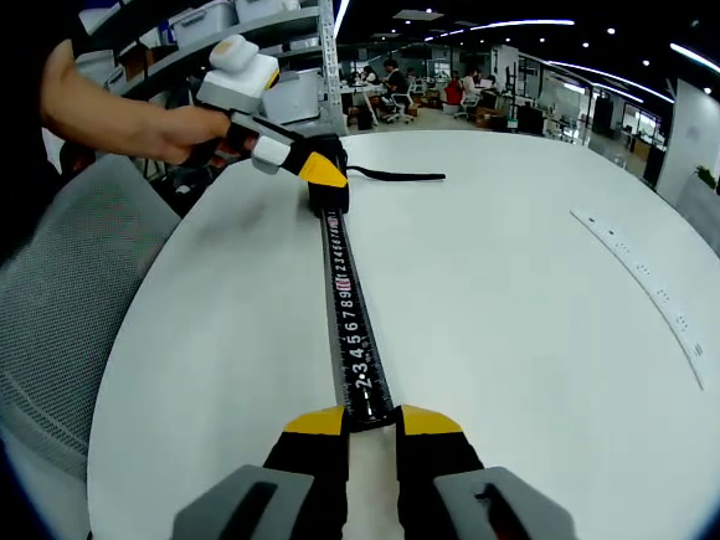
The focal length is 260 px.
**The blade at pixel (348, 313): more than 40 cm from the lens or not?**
no

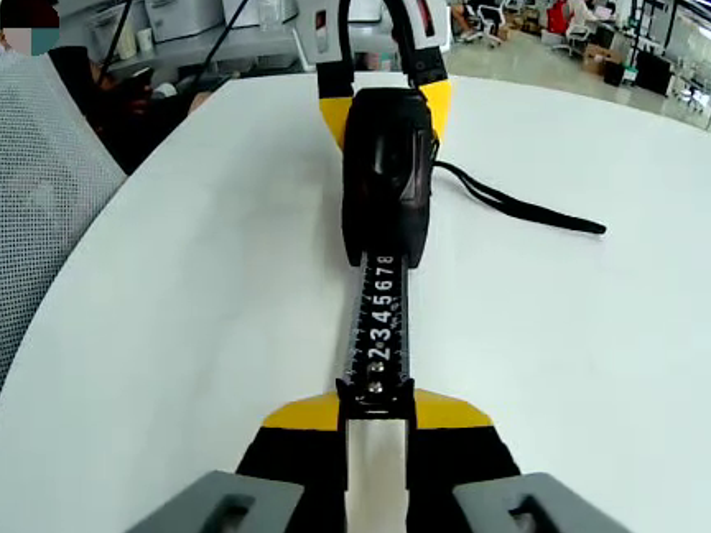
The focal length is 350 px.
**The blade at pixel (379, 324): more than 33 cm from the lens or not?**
no

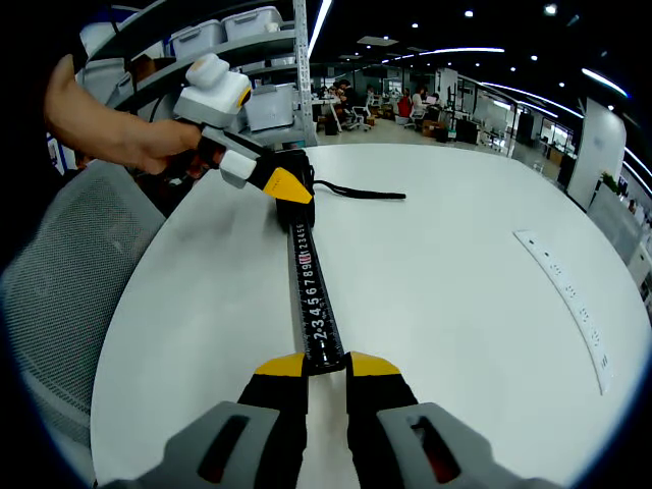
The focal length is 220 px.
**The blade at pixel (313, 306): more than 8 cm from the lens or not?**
yes

